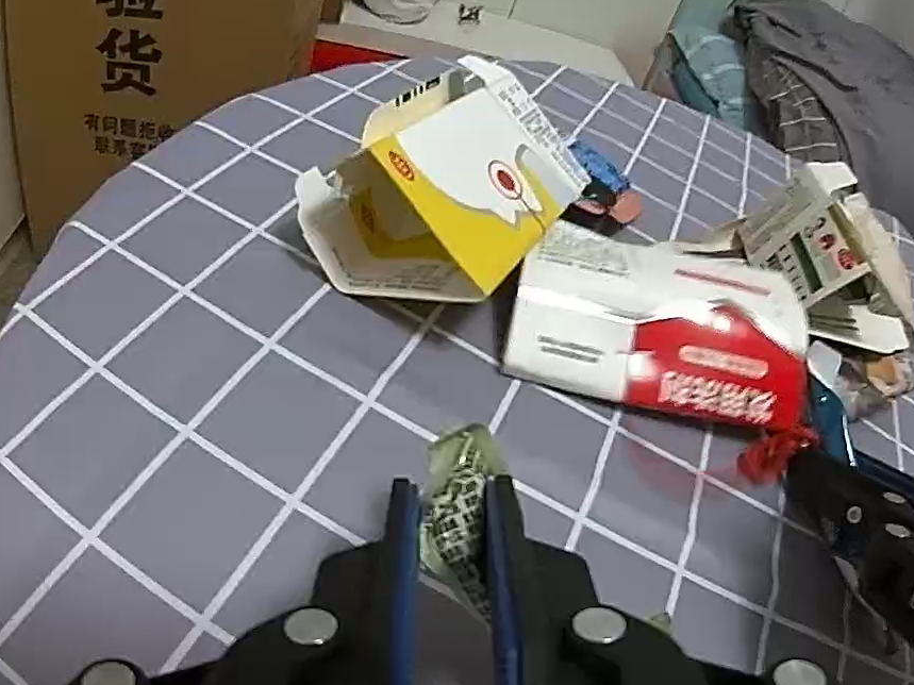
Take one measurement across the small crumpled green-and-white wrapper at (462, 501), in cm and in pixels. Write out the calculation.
Physical span ≈ 3.8 cm
Opposite edges: (453, 594), (471, 424)
Span in pixels = √((471 - 453)² + (594 - 424)²) = 171 px
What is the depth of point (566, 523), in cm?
17.1
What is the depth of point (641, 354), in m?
0.203
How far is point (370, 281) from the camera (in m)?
0.207
